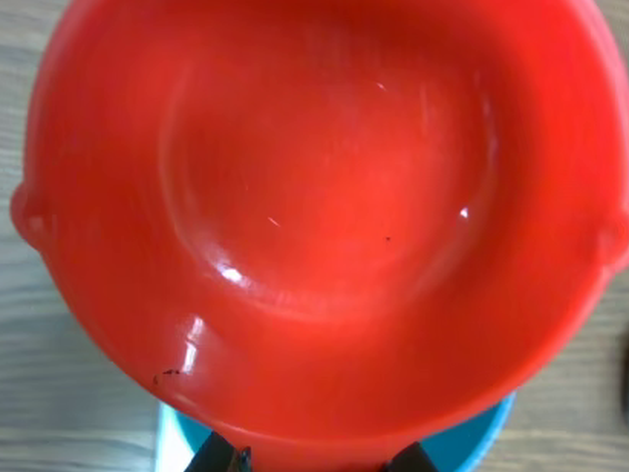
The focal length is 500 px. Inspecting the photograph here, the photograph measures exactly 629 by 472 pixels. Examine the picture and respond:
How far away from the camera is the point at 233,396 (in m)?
0.08

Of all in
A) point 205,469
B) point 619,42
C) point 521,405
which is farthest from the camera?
point 619,42

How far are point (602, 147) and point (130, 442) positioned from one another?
29.4cm

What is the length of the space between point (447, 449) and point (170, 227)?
20.3 cm

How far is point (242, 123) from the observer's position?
0.10 meters

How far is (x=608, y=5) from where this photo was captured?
39.2 centimetres

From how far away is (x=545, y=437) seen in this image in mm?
371

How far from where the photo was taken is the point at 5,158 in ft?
0.90

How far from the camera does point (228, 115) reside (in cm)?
9.4

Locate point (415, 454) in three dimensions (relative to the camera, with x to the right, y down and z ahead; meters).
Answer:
(0.014, 0.030, 0.068)

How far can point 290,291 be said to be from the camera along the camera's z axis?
10.0 cm

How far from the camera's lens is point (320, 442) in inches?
2.91

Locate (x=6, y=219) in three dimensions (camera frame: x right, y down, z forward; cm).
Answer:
(-16.9, -0.9, 27.5)

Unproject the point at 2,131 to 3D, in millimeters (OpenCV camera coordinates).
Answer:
(-171, -57, 275)

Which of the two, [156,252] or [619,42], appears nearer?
[156,252]

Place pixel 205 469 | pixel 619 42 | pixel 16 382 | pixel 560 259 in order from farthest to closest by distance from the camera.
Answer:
1. pixel 619 42
2. pixel 16 382
3. pixel 560 259
4. pixel 205 469

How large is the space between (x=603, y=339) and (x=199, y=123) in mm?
399

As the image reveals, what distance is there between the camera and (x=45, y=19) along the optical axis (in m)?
0.28

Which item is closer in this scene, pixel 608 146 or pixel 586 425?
pixel 608 146

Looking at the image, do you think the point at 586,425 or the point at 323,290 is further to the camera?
the point at 586,425

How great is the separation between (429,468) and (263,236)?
0.171 ft

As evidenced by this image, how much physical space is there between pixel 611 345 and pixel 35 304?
0.41 meters

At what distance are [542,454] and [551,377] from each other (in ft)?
0.19
